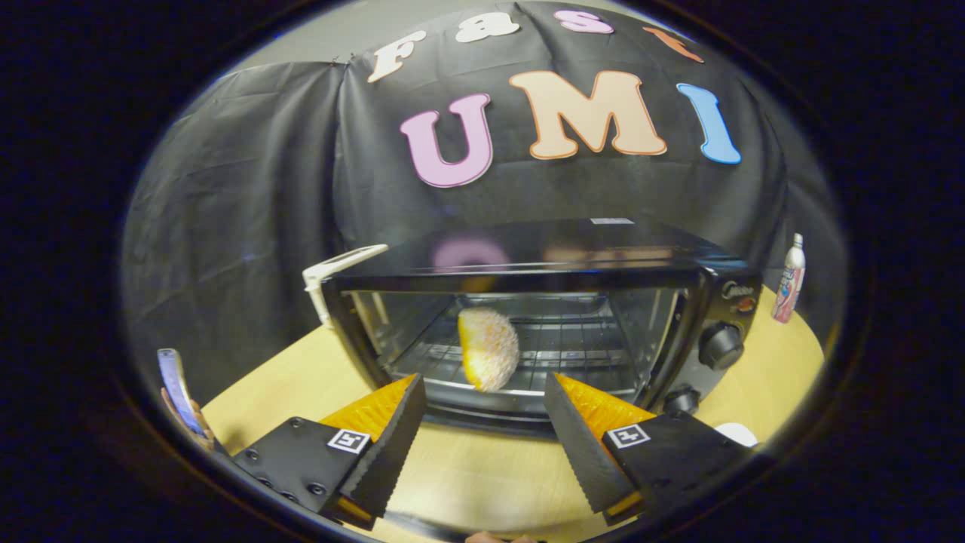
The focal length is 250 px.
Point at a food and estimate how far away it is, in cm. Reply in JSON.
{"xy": [487, 334], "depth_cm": 20.2}
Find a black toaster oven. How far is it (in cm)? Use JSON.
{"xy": [624, 317], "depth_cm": 25.0}
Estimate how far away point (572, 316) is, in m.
0.351
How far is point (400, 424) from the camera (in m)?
0.087
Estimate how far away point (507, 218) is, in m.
0.636
